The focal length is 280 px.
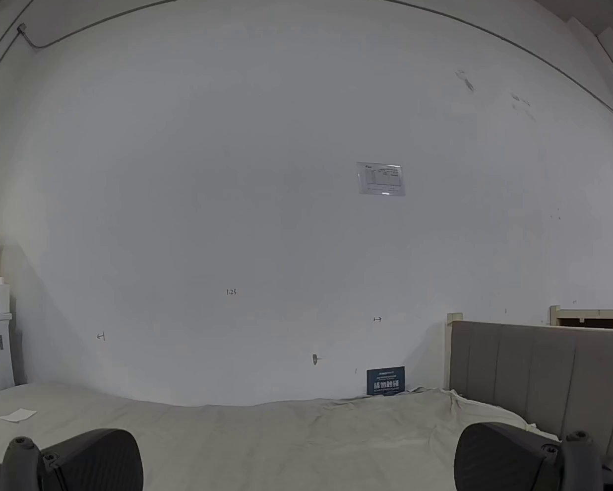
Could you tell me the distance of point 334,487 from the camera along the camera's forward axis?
0.430m

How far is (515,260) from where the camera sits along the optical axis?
1.254 metres

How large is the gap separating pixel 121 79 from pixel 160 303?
1398mm

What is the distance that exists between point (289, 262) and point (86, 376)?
3.674ft

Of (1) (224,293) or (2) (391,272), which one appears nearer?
(1) (224,293)

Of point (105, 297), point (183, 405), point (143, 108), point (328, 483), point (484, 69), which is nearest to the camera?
point (328, 483)

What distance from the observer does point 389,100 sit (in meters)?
1.374

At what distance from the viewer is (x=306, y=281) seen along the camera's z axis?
114.3 cm

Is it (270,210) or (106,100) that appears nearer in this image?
(270,210)

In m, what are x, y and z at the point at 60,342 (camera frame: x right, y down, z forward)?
(-1.226, 0.423, 0.984)

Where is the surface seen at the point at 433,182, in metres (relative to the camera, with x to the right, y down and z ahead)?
(0.621, -0.325, 1.292)

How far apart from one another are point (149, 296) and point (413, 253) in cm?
117.6

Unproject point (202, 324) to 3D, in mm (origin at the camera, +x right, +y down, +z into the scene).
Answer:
(-427, 315, 1068)

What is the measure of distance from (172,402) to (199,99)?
1459 millimetres

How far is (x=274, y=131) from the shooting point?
1.274 metres

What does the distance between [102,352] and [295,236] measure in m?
1.034

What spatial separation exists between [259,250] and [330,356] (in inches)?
20.64

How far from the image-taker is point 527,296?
122.0 cm

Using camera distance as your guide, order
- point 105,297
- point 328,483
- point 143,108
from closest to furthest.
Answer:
point 328,483
point 105,297
point 143,108

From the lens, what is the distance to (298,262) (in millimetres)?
1156

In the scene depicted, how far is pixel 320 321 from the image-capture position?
3.650 feet

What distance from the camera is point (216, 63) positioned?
1350mm

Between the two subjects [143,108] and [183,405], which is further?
[143,108]
